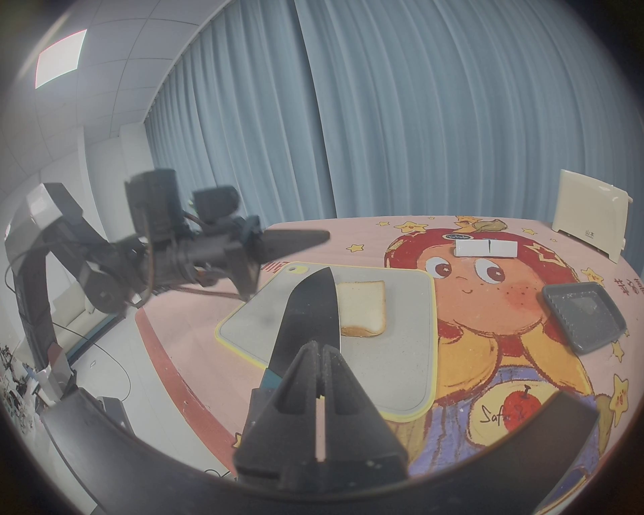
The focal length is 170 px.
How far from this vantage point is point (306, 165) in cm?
103.3

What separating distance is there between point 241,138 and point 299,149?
0.575m

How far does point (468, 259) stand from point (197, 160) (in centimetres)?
221.7

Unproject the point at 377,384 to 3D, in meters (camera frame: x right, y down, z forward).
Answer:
(0.045, 0.104, 0.119)

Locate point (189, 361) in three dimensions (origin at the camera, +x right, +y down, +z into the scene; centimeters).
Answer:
(-16.7, 13.2, 16.6)

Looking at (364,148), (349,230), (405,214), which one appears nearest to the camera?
(349,230)

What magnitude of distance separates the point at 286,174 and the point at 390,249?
1.066 m

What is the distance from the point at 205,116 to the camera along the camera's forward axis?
45.24 inches

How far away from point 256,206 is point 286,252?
1431 millimetres

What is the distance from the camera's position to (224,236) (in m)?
0.150

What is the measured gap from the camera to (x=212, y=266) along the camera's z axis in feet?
0.479

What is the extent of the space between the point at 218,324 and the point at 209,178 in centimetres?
183.2

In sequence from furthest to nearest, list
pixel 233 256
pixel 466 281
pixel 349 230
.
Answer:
pixel 349 230
pixel 466 281
pixel 233 256

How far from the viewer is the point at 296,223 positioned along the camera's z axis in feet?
2.159

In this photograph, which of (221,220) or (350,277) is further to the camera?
(350,277)

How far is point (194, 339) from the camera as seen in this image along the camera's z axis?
0.659 ft

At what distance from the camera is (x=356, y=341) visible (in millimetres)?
162

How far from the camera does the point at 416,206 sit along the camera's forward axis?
34.81 inches

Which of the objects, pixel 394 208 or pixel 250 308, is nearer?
pixel 250 308

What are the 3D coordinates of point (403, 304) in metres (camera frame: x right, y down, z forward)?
(0.095, 0.057, 0.191)

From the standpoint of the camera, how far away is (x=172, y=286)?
0.495 feet

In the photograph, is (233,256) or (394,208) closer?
(233,256)

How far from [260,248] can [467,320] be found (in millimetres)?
231
